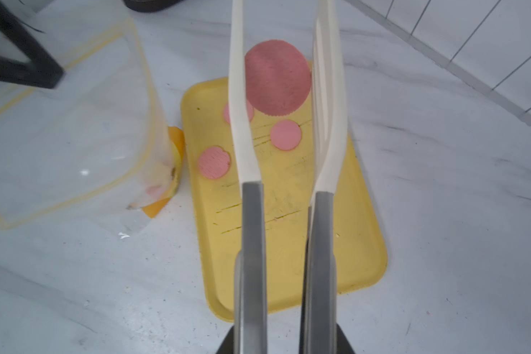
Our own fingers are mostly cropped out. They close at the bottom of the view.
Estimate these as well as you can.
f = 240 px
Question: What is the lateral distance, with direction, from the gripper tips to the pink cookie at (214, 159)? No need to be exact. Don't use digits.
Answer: Ninety-eight millimetres left.

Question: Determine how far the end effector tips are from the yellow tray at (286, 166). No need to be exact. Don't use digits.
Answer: Two hundred forty-nine millimetres.

